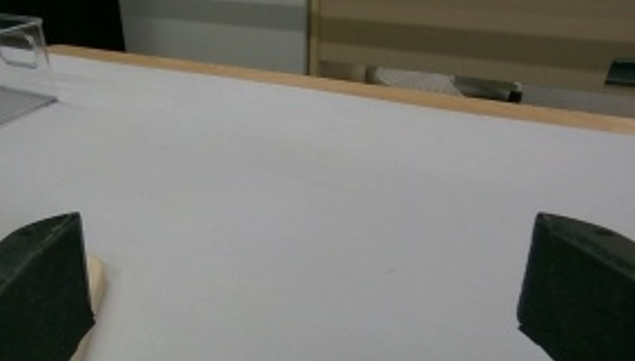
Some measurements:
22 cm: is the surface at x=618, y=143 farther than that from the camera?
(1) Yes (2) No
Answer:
1
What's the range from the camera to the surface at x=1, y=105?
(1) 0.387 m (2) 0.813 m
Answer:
1
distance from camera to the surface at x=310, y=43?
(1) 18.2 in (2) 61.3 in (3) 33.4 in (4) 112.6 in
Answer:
2
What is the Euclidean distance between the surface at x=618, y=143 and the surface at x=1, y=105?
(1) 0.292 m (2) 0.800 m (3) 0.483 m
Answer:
3
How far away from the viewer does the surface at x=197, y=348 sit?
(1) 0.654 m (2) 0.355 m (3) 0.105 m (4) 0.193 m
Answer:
4
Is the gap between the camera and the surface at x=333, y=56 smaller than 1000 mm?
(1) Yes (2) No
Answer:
2
